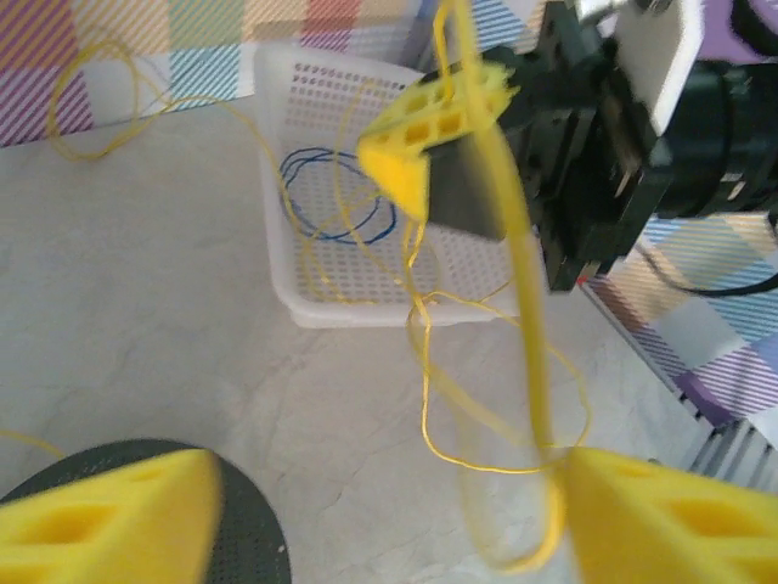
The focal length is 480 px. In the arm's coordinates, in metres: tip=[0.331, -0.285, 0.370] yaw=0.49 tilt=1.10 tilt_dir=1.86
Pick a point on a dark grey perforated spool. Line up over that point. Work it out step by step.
Dark grey perforated spool: pixel (249, 554)
Spot straight below the gripper: (221, 583)
Gap right in the picture ≈ 0.010 m
Gap up in the picture ≈ 0.013 m
Picture right, in the arm's axes = (cos(yaw), sin(yaw)) = (cos(0.49), sin(0.49)) = (0.882, 0.471)
Picture up, in the arm's axes = (-sin(yaw), cos(yaw)) = (-0.471, 0.882)
Move = gap right · picture right + gap up · picture up = 0.010 · (0.882, 0.471) + 0.013 · (-0.471, 0.882) = (0.003, 0.016) m
Goal = tip + move = (0.331, -0.285) + (0.003, 0.016) = (0.334, -0.269) m
Length of the move = √(0.003² + 0.016²) = 0.016 m
Lined up before the move (within 0.02 m)? 0.016 < 0.02, so yes
